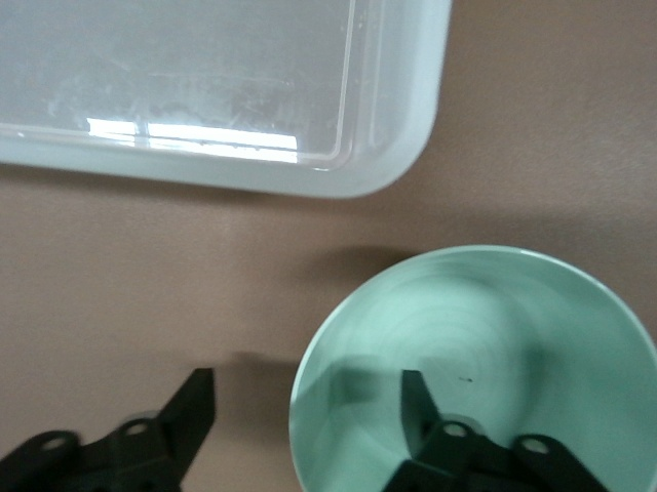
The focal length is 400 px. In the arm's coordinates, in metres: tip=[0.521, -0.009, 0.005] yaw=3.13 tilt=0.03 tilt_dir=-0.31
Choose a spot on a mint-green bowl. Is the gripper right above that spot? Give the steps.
Mint-green bowl: pixel (524, 345)
Going straight down, the gripper lands at: (306, 400)
Error right in the picture: about 0.091 m
Error up in the picture: about 0.020 m
Picture right, in the arm's axes = (cos(yaw), sin(yaw)) = (cos(3.13), sin(3.13)) = (-1.000, 0.012)
Picture up, in the arm's axes = (-sin(yaw), cos(yaw)) = (-0.012, -1.000)
Move = error right * picture right + error up * picture up = 0.091 * (-1.000, 0.012) + 0.020 * (-0.012, -1.000) = (-0.091, -0.019) m
Target = tip + move = (0.521, -0.009) + (-0.091, -0.019) = (0.430, -0.028) m
Distance to move = sqrt((-0.091)^2 + (-0.019)^2) = 0.093 m
Lined up (within 0.02 m)? 0.093 >= 0.02, so no
